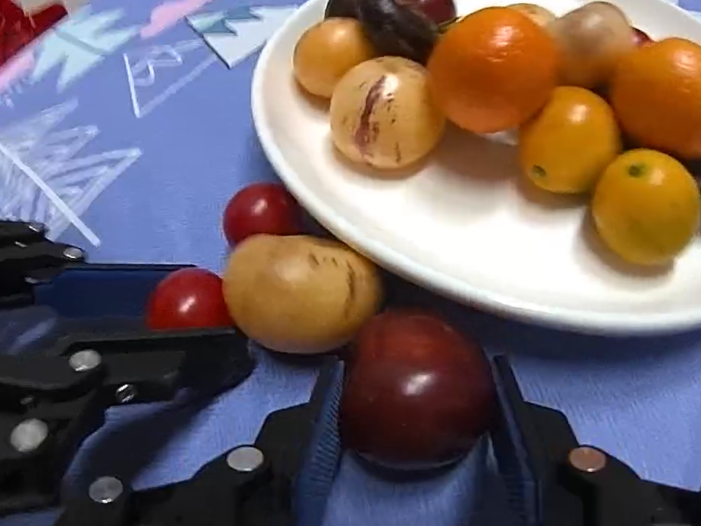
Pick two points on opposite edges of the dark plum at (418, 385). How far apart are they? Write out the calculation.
Real size ≈ 3.8 cm
Opposite edges: (415, 466), (422, 312)
Size in pixels = √((422 − 415)² + (466 − 312)²) = 154 px
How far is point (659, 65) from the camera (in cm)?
13.1
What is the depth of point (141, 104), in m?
0.232
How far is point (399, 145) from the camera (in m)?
0.162
